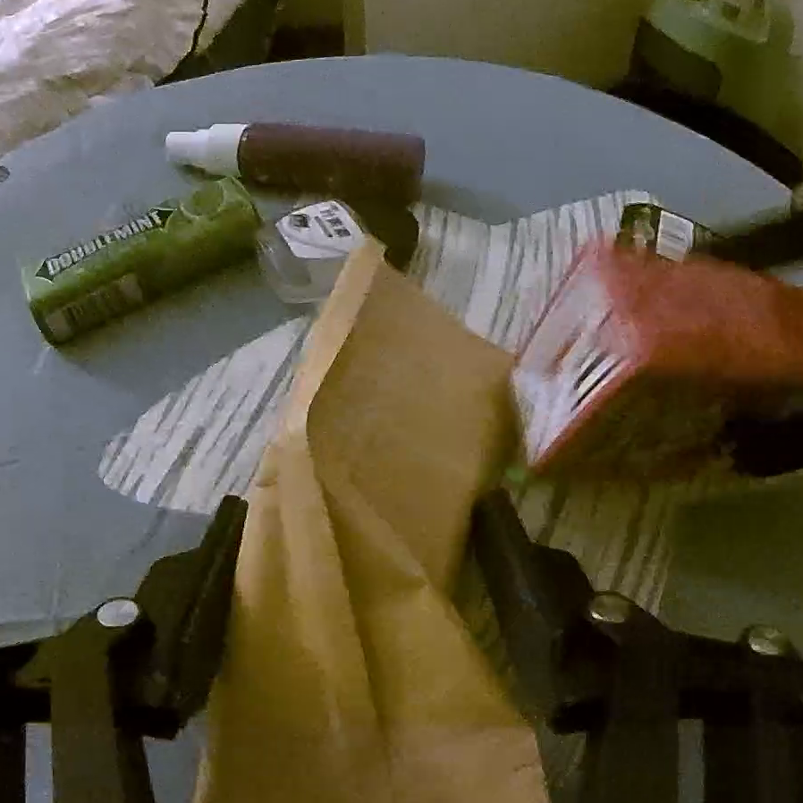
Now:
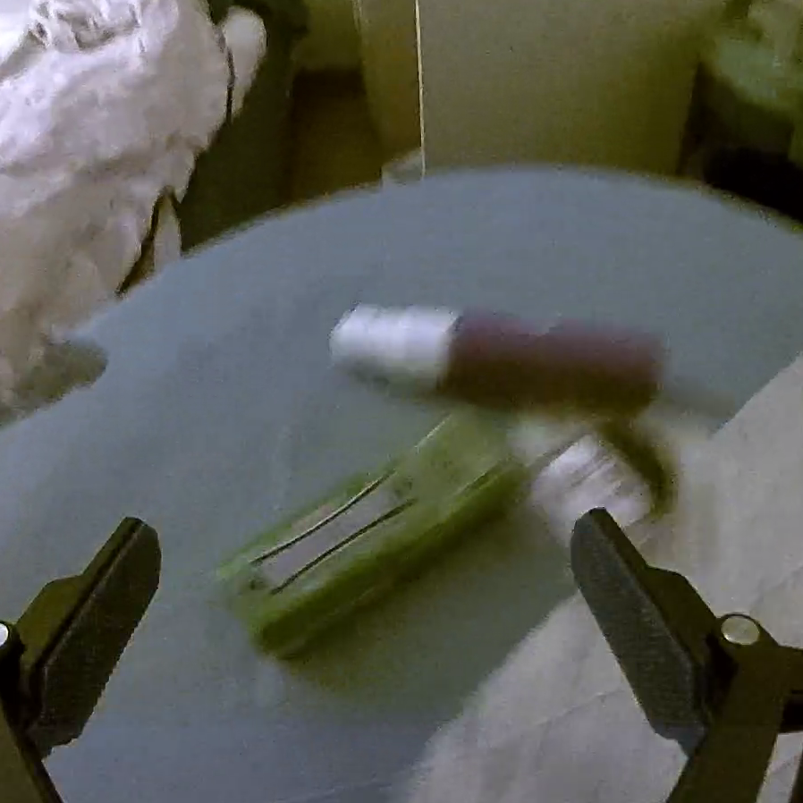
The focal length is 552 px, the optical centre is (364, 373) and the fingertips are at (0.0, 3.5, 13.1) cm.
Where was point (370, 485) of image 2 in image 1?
[140, 217]
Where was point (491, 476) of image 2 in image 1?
[233, 214]
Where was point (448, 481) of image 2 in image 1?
[194, 216]
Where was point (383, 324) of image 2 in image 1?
[203, 130]
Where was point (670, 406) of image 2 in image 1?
[447, 205]
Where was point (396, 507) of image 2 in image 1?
[149, 229]
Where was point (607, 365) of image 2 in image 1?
[361, 153]
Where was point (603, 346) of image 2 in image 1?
[362, 140]
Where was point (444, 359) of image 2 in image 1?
[240, 150]
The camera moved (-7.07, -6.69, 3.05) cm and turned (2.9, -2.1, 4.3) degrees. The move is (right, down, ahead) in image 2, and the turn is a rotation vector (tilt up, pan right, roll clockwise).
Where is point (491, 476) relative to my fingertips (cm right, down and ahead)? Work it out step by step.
Same point in image 1: (233, 214)
Lens distortion: small
With the camera's turn undone = (233, 214) rotated by (-2.9, 2.1, -4.3) degrees = (245, 254)
Shift in x = 245 - 491 = -246 px
Pixels from centre = 245 - 364 = -119 px
Depth = (focal length * move right - pixels from centre * move ahead) / shift = (552 * (-7.07) - (-119) * 3.05) / (-246) = (-3902.64 - (-362.95)) / (-246) = -3539.69 / (-246) = 14.4 cm
Right of the camera = (x - centre x) * depth / focal length = (491 - 364) * 14.4 / 552 = 3.3 cm
Down from the camera = (y - centre y) * depth / focal length = (476 - 373) * 14.4 / 552 = 2.7 cm
From the fingertips = (right, down, depth) - fingertips = (3.3, 2.7, 14.4) - (0.0, 3.5, 13.1) = (3.3, -0.8, 1.3) cm
Would closing now pinch that exact spot? maybe
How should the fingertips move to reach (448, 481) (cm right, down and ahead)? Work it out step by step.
Same point in image 1: (194, 216)
Lens distortion: small
With the camera's turn undone = (194, 216) rotated by (-2.9, 2.1, -4.3) degrees = (208, 259)
Shift in x = 208 - 448 = -240 px
Pixels from centre = 208 - 364 = -156 px
Depth = (focal length * move right - pixels from centre * move ahead) / shift = (552 * (-7.07) - (-156) * 3.05) / (-240) = (-3902.64 - (-475.8)) / (-240) = -3426.84 / (-240) = 14.3 cm
Right of the camera = (x - centre x) * depth / focal length = (448 - 364) * 14.3 / 552 = 2.2 cm
Down from the camera = (y - centre y) * depth / focal length = (481 - 373) * 14.3 / 552 = 2.8 cm
From the fingertips = (right, down, depth) - fingertips = (2.2, 2.8, 14.3) - (0.0, 3.5, 13.1) = (2.2, -0.7, 1.2) cm
Would closing now pinch that exact spot? maybe
